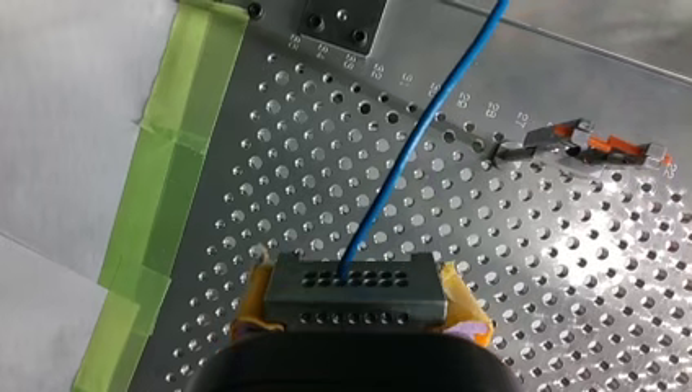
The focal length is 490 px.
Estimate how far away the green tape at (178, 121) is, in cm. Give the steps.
Real size ≈ 4.8 cm
Opposite edges: (125, 189), (189, 209)
Size in the image = √((189 − 125)² + (209 − 189)²) = 67 px
Depth = focal length × real size ÷ size in the image = 490 × 4.8 ÷ 67 = 35.1 cm
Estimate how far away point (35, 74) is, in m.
0.354
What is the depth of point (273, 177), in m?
0.342
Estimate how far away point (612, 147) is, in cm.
17.1
